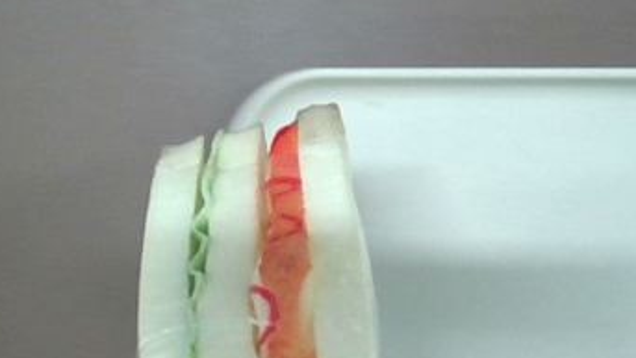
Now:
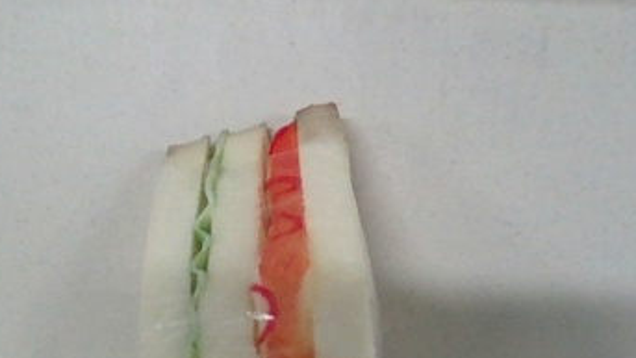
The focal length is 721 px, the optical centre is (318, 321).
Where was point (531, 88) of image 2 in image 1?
out of view
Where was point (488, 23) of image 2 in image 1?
out of view
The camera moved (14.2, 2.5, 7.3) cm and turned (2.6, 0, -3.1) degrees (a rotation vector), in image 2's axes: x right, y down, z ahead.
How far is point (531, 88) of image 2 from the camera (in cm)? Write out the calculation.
In image 1: out of view, so can't triangulate
Depth ≈ 19.0 cm
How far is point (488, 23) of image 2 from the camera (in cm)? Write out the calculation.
In image 1: out of view, so can't triangulate
Depth ≈ 18.8 cm
